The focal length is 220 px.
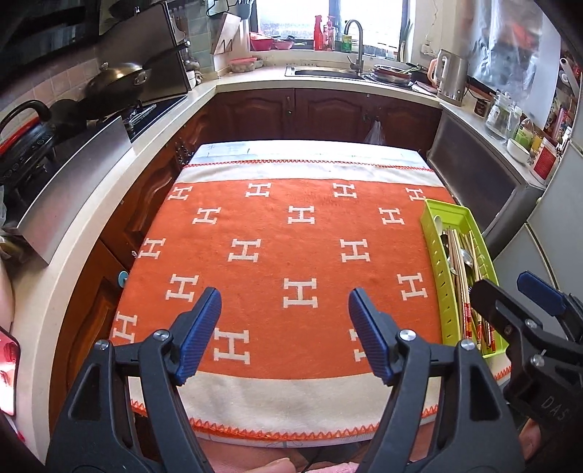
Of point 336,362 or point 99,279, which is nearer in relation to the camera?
point 336,362

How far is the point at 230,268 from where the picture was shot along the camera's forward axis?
0.329 meters

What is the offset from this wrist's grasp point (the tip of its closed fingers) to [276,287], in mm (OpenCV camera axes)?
(-12, 48, 177)

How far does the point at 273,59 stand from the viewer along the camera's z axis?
1141mm

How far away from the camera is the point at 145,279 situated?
12.21 inches

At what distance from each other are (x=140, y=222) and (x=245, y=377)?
16.84 inches

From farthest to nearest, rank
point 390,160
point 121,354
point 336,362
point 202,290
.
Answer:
point 390,160 > point 202,290 > point 336,362 > point 121,354

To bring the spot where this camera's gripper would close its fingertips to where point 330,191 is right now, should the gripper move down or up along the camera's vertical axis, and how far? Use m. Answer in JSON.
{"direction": "up", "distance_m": 0.110}

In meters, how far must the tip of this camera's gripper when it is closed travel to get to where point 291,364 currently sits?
0.167

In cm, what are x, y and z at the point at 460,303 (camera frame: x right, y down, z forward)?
(27.1, 11.6, 25.6)

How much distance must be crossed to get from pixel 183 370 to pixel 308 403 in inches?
8.43

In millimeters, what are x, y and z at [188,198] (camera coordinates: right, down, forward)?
(-205, -64, 441)

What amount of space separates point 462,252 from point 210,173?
22.15 inches

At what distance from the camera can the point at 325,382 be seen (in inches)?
8.56

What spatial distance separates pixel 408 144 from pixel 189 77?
1.121m

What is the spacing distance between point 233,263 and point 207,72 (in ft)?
3.531

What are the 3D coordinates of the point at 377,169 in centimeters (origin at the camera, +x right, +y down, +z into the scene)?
(22.5, -14.5, 50.5)

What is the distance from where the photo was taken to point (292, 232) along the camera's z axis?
37.6 cm

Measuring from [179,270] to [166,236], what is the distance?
86mm

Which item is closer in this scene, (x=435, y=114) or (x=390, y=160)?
(x=390, y=160)

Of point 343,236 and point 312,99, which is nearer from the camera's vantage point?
point 343,236

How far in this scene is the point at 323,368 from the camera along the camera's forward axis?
23.0 centimetres

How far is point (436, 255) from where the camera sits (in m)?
0.308

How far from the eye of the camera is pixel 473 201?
2.203 ft

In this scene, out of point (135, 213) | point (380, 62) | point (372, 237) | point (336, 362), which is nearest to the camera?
point (336, 362)

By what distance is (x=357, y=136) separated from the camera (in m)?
0.999

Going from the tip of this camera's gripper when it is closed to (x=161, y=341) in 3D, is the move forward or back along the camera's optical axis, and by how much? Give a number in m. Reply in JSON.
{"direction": "back", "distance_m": 0.062}
